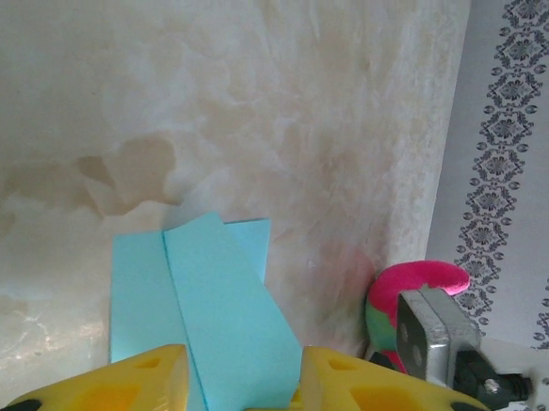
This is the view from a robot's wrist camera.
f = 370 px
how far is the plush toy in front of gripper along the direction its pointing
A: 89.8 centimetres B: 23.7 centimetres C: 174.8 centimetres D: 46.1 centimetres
B
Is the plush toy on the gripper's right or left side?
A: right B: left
A
